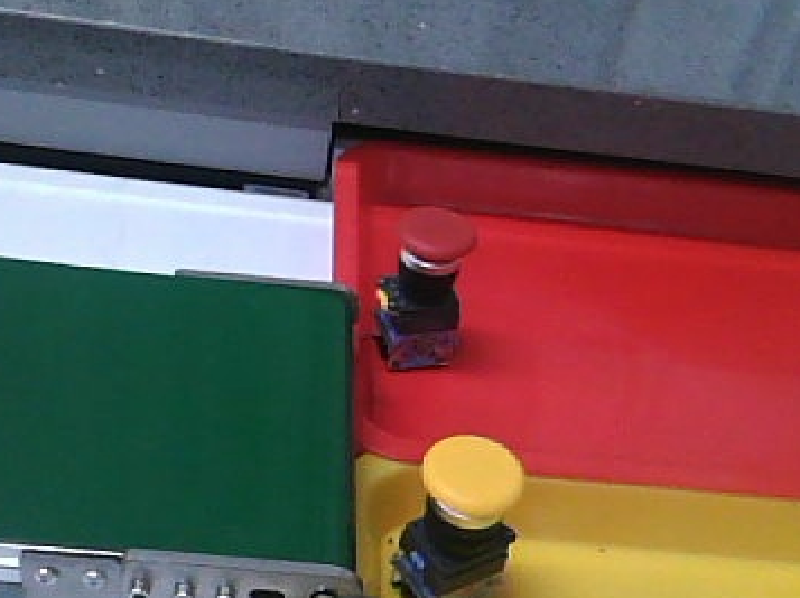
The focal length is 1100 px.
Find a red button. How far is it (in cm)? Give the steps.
Location: (440, 236)
Edges: (400, 235), (476, 235)
Size in the image = 476 - 400 = 76 px
Real size ~ 3.5 cm
Depth = focal length * real size / size in the image = 1100 * 3.5 / 76 = 50.7 cm
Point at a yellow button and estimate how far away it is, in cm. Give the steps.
Location: (473, 478)
Edges: (437, 442), (505, 511)
Size in the image = sqrt((505 - 437)**2 + (511 - 442)**2) = 97 px
Real size ~ 3.6 cm
Depth = focal length * real size / size in the image = 1100 * 3.6 / 97 = 40.8 cm
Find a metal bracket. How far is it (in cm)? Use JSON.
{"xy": [81, 594], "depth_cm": 37.3}
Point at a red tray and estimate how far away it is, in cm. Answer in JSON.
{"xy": [673, 328], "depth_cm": 59.3}
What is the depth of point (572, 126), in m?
0.601
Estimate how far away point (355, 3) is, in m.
0.628
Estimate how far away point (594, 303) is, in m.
0.600
